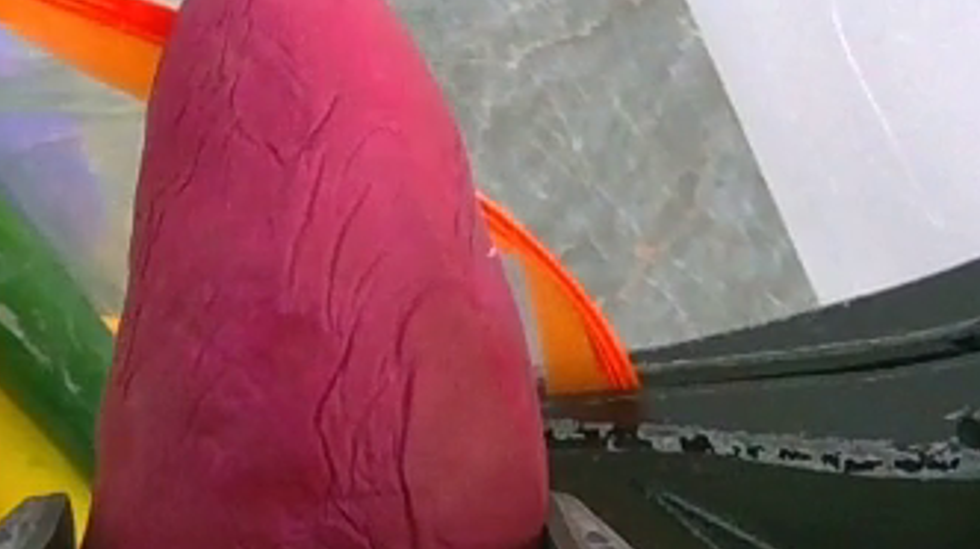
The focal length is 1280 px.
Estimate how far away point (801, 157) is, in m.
0.62
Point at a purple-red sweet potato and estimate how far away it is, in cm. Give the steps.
Position in the image: (302, 426)
Endpoints: (98, 425), (548, 488)
Apparent size = √((548 − 98)² + (488 − 425)²) = 454 px
Actual size ≈ 4.7 cm
Depth = focal length × actual size ÷ apparent size = 1280 × 4.7 ÷ 454 = 13.3 cm
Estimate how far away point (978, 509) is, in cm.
14.2
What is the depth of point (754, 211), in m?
0.59
